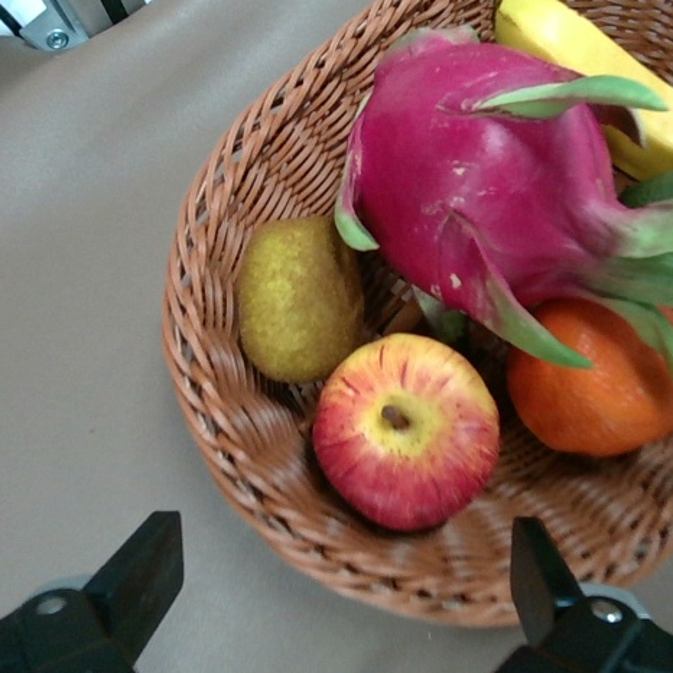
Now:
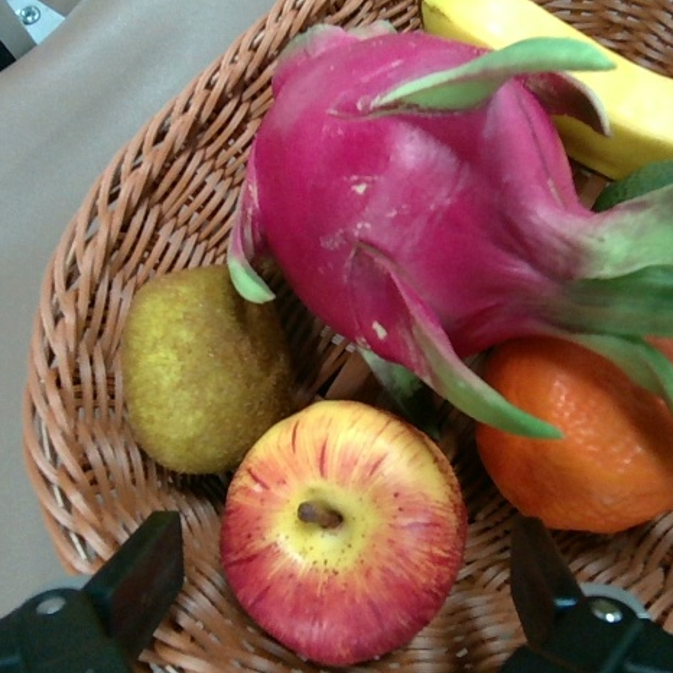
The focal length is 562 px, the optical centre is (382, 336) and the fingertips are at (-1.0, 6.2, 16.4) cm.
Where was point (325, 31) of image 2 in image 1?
[426, 33]
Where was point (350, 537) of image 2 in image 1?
[418, 434]
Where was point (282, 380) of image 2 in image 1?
[360, 315]
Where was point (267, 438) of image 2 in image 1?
[357, 356]
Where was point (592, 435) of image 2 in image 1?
[607, 376]
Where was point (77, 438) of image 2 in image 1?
[204, 342]
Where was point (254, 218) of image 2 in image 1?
[357, 183]
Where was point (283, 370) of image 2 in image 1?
[361, 307]
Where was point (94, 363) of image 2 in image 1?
[214, 285]
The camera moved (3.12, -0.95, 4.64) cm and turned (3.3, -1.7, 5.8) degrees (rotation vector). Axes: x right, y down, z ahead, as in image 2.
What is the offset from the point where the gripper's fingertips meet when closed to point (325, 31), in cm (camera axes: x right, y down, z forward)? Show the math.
Same point in image 1: (426, 33)
Lens distortion: small
Corrected for the turn = (426, 33) rotated by (-3.3, 1.7, -5.8) degrees = (413, 69)
Shift in x = 413 - 325 = 88 px
Pixels from centre = 413 - 382 = 31 px
Depth = (focal length · move right - pixels from centre · move ahead) / shift = (562 · 3.12 - 31 · 4.64) / 88 = (1753.44 - 143.84) / 88 = 1609.6 / 88 = 18.3 cm
Right of the camera ≈ -1.9 cm
Down from the camera ≈ -10.1 cm
Offset = (right, down, depth) - fingertips = (-1.9, -10.1, 18.3) - (-1.0, 6.2, 16.4) = (-0.9, -16.3, 1.9) cm
Would the fingertips close on that exact spot? no
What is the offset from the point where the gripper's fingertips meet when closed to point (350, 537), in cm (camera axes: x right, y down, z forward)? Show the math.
Same point in image 1: (418, 434)
Lens distortion: small
Corrected for the turn = (418, 434) rotated by (-3.3, 1.7, -5.8) degrees = (447, 463)
Shift in x = 447 - 350 = 97 px
Pixels from centre = 447 - 382 = 65 px
Depth = (focal length · move right - pixels from centre · move ahead) / shift = (562 · 3.12 - 65 · 4.64) / 97 = (1753.44 - 301.6) / 97 = 1451.84 / 97 = 15.0 cm
Right of the camera = (x - centre x) · depth / focal length = (350 - 382) · 15.0 / 562 = -0.9 cm
Down from the camera = (y - centre y) · depth / focal length = (537 - 336) · 15.0 / 562 = 5.4 cm
Offset = (right, down, depth) - fingertips = (-0.9, 5.4, 15.0) - (-1.0, 6.2, 16.4) = (0.1, -0.8, -1.4) cm
Would the fingertips close on that exact spot? maybe
